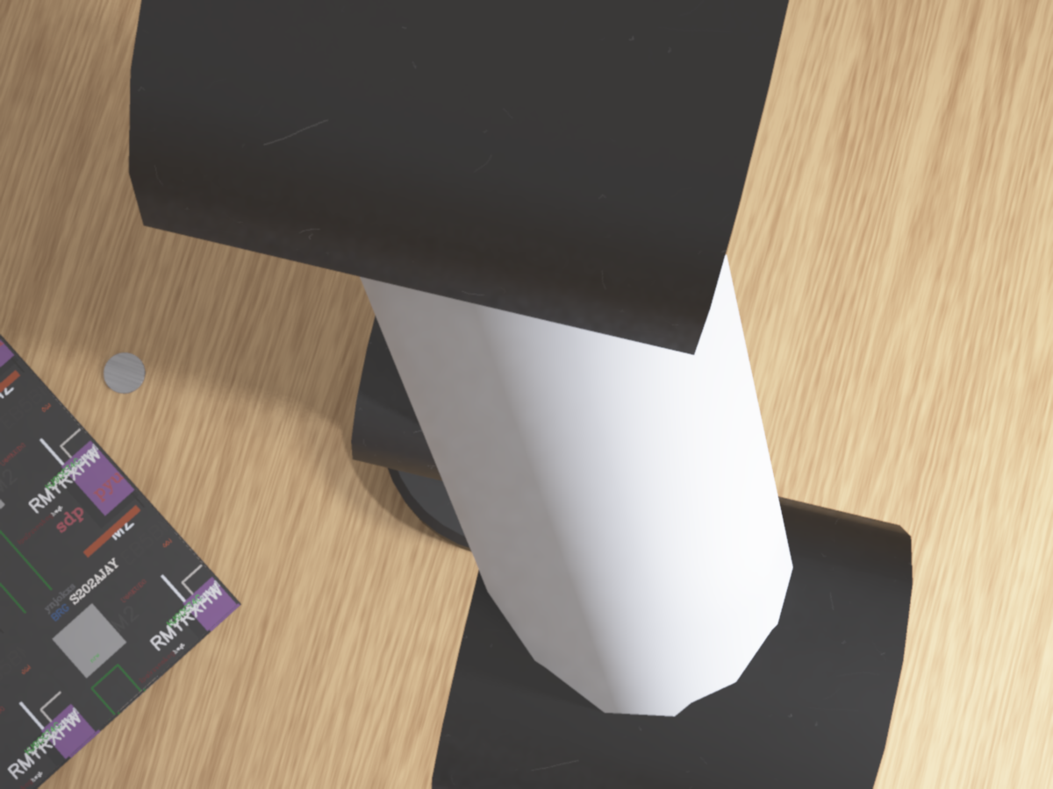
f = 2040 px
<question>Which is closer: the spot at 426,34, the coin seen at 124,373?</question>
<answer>the spot at 426,34</answer>
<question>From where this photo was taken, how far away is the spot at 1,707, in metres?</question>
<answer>0.88m</answer>
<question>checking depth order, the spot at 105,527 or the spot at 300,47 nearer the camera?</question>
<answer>the spot at 300,47</answer>
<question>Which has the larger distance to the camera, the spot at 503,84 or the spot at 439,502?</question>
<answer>the spot at 439,502</answer>
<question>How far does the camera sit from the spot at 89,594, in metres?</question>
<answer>0.89m</answer>
